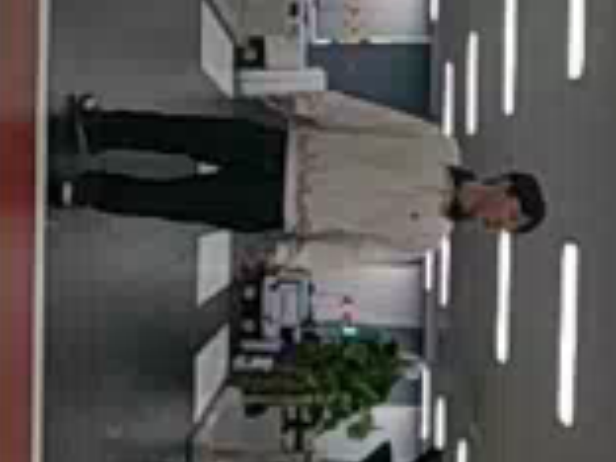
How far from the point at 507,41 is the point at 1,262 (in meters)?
5.97

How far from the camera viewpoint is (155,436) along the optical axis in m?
5.35

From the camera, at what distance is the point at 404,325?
8.96m

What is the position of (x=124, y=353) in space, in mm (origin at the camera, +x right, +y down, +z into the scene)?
(-990, 656, 4503)

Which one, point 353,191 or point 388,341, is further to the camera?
point 388,341

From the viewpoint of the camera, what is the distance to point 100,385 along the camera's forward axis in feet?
13.22

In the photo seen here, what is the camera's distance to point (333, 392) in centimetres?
844.2

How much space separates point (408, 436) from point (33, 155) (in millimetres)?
6239

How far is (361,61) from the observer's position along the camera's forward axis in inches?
314.83

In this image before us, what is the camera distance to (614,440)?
5.58 meters

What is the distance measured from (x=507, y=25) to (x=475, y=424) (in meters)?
3.57

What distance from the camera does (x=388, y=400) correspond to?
8.61m

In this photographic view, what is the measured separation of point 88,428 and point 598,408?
3517mm

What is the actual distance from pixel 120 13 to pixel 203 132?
1.10 meters

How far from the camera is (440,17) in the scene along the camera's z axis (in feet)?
25.37

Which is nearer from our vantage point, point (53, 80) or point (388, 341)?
point (53, 80)

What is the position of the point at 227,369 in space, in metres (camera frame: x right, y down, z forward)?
(-0.871, 1.423, 8.882)

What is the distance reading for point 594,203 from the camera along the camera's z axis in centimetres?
613.9

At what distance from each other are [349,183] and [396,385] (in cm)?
535.2

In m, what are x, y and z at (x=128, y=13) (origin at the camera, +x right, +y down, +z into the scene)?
(-0.951, -1.145, 4.401)
